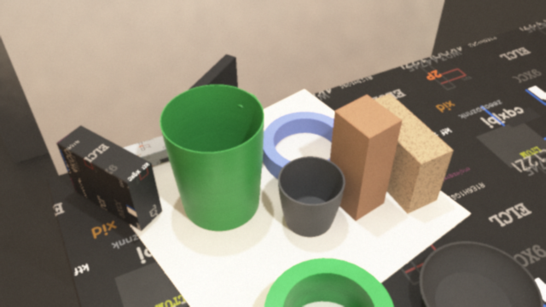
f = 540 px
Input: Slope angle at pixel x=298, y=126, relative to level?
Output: 90°
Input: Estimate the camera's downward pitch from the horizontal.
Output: 45°
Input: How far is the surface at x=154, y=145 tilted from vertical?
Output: 90°
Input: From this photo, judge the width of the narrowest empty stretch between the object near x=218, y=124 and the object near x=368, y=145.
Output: 6.6 cm
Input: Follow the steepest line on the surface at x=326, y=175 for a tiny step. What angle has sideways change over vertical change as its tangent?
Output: 6°
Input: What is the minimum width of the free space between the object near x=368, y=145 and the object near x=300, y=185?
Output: 0.3 cm
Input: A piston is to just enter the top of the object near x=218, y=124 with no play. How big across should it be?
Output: 9.4 cm
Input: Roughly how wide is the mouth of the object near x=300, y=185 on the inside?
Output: 6.2 cm
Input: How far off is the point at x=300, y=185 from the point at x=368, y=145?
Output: 11.0 cm
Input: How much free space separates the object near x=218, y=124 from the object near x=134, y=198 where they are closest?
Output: 1.7 cm
